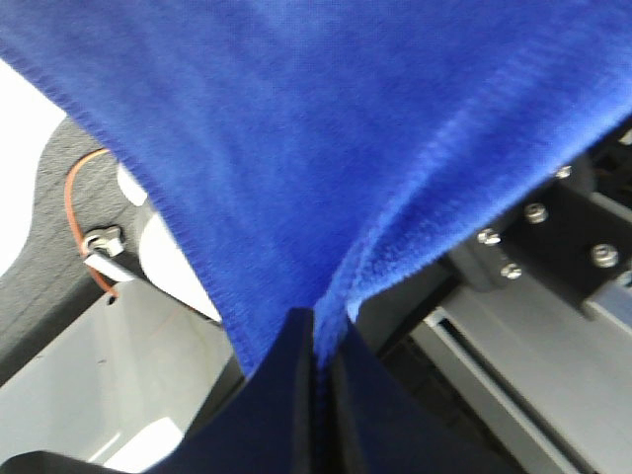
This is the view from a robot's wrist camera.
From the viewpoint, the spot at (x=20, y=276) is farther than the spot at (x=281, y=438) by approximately 90.6cm.
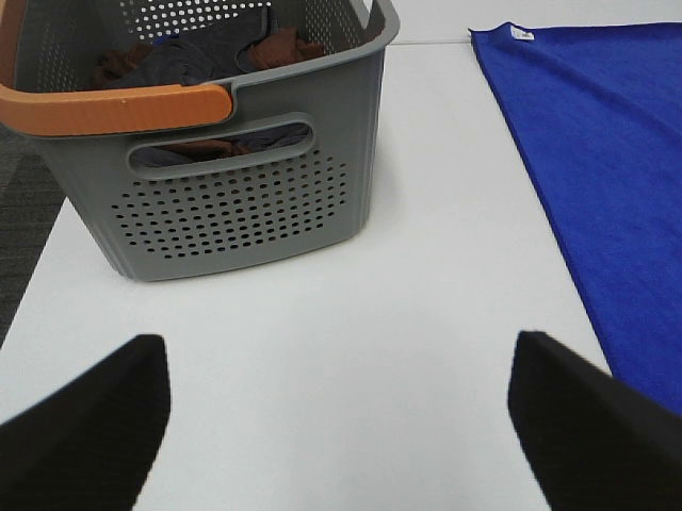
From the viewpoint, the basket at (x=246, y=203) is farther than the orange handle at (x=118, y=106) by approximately 9.3cm.
